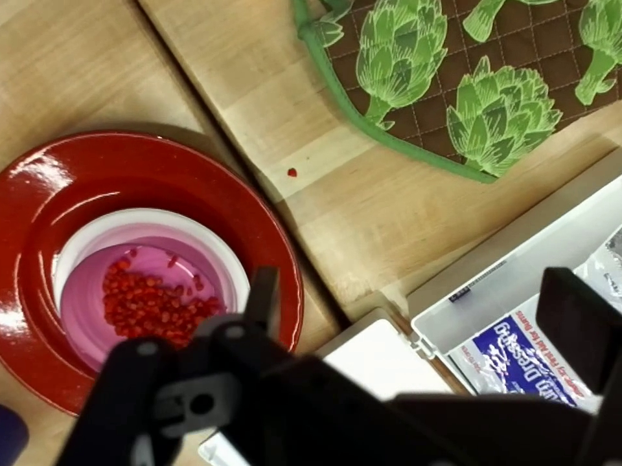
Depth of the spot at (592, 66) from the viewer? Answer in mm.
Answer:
302 mm or so.
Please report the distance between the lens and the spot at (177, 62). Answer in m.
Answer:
Its depth is about 0.34 m.
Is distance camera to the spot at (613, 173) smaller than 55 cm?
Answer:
Yes
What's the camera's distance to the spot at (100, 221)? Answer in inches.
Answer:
About 14 in from the camera.
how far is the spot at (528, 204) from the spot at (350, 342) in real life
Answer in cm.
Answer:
roughly 17 cm
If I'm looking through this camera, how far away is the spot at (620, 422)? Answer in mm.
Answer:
Estimated at 77 mm.
